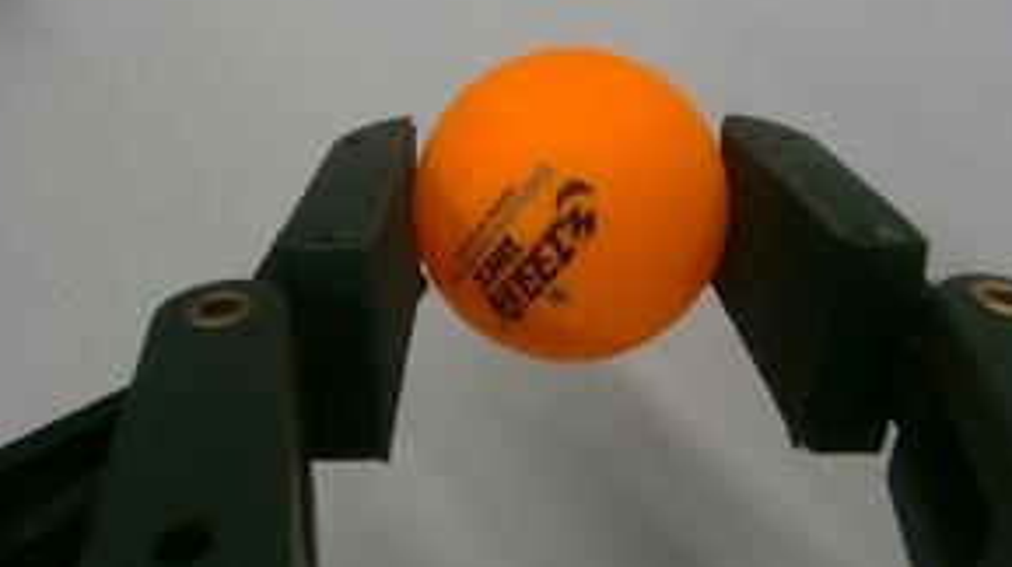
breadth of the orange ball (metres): 0.04
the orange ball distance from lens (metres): 0.09
